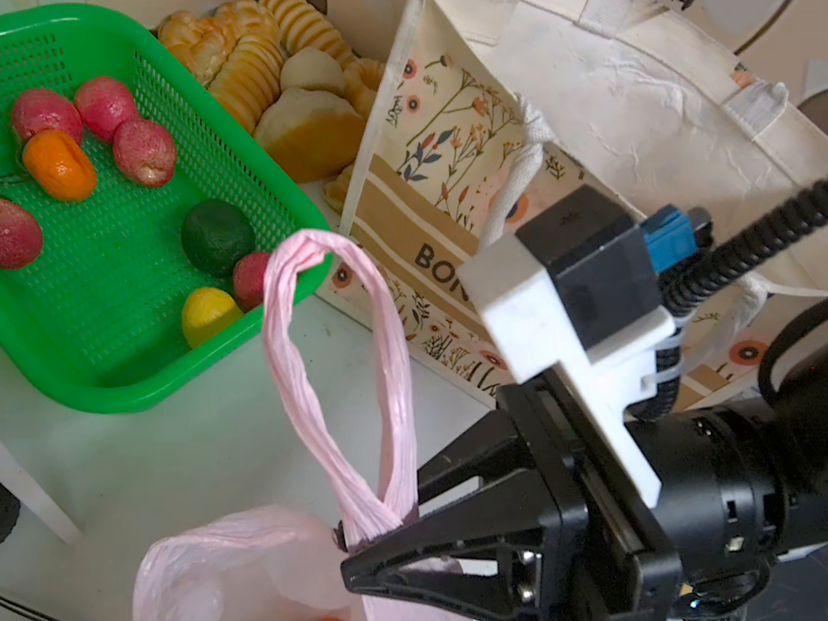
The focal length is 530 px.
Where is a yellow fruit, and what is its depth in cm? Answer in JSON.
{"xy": [212, 310], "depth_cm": 46.3}
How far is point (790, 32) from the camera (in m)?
0.47
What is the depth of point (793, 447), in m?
0.18
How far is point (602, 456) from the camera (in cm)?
18.0
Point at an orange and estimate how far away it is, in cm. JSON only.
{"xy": [58, 165], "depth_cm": 48.7}
